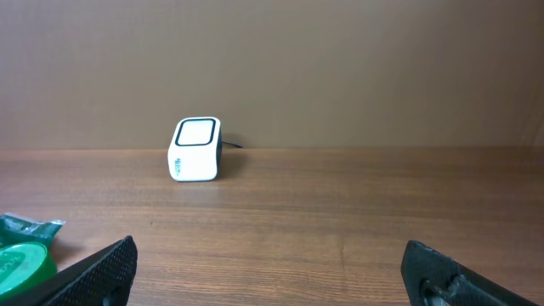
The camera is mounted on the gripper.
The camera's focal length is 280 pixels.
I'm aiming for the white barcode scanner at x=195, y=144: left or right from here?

left

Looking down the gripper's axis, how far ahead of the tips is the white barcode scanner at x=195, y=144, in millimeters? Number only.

401

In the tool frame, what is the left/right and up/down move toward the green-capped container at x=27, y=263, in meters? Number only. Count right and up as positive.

(-0.211, -0.116)

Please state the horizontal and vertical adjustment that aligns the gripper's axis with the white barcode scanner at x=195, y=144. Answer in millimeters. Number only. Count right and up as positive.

(-140, -130)

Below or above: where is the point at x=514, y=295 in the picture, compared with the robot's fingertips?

below

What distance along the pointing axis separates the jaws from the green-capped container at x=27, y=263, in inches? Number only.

4.0

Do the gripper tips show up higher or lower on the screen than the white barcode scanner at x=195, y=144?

lower

